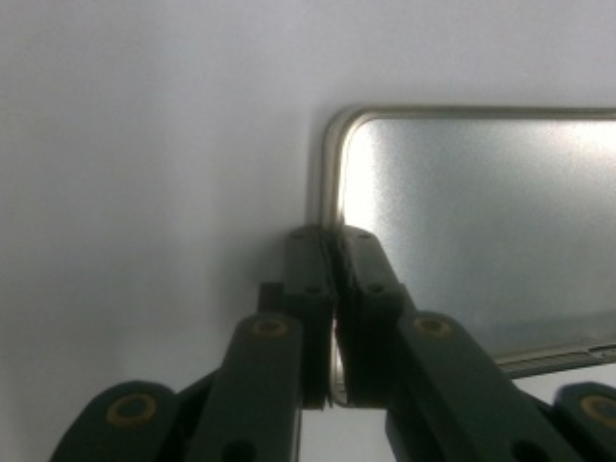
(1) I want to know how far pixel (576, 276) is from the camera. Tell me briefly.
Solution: From the lens, pixel (576, 276) is about 14.2 centimeters away.
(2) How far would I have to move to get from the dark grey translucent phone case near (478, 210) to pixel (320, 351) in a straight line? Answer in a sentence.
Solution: The 3D distance between the dark grey translucent phone case near (478, 210) and pixel (320, 351) comes to 7.2 centimeters.
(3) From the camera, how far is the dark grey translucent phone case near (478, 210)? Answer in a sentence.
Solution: The camera is separated from the dark grey translucent phone case near (478, 210) by 12.2 centimeters.
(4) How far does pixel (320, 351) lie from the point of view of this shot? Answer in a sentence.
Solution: From the viewpoint of this photo, pixel (320, 351) is 7.4 centimeters away.
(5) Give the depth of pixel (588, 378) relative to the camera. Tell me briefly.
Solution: The distance between the lens and pixel (588, 378) is 15.7 centimeters.
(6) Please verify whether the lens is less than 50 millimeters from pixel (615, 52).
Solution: No
